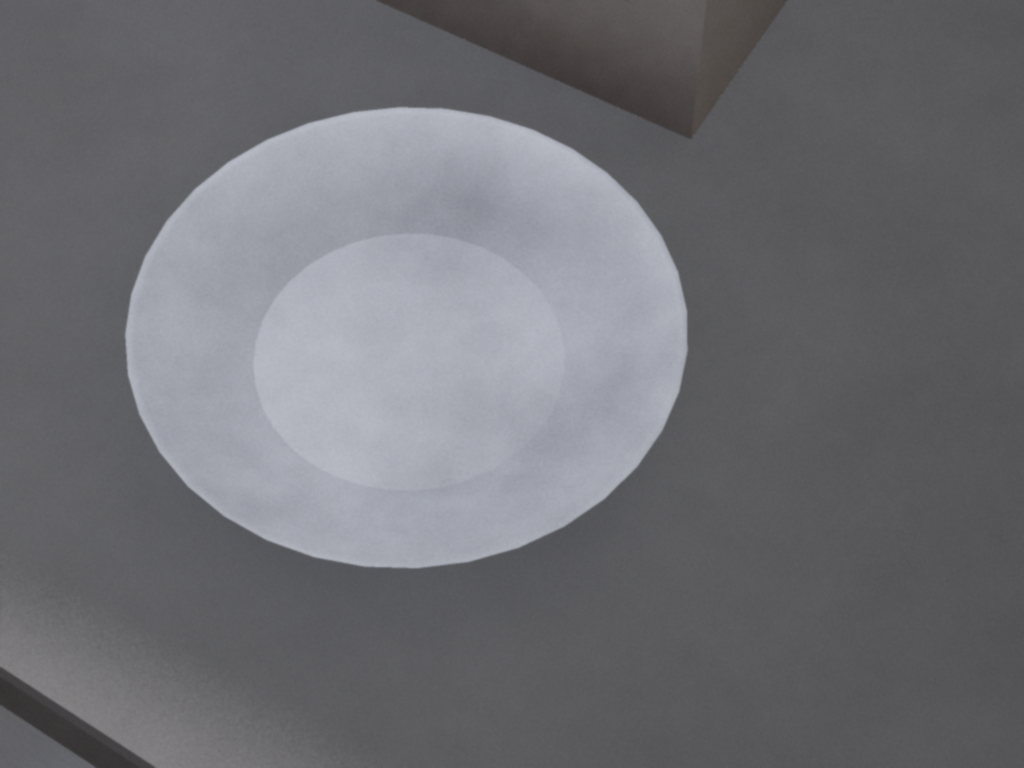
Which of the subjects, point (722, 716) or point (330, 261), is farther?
point (330, 261)

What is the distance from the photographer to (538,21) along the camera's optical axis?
0.80 m

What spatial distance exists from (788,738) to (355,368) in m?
0.18

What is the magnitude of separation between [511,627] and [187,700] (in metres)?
0.10

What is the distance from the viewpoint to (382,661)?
2.288ft

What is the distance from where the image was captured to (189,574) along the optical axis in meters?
0.71

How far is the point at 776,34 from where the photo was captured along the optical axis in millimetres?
837

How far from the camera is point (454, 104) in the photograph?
32.19 inches

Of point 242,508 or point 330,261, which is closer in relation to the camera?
point 242,508

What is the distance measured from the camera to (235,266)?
2.507ft

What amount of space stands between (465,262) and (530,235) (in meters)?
0.02

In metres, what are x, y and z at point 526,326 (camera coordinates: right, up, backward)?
(0.005, 0.019, -0.760)

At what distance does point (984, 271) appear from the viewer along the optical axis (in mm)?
779

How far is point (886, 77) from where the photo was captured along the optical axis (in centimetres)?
82.6

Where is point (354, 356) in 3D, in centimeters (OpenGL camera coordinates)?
(-5.1, 0.9, -75.3)

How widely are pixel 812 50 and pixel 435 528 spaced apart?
243 mm

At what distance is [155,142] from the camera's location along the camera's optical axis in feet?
2.65

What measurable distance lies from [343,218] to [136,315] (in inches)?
3.23

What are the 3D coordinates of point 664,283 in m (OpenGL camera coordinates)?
(0.049, 0.032, -0.748)

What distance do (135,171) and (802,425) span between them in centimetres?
24.3
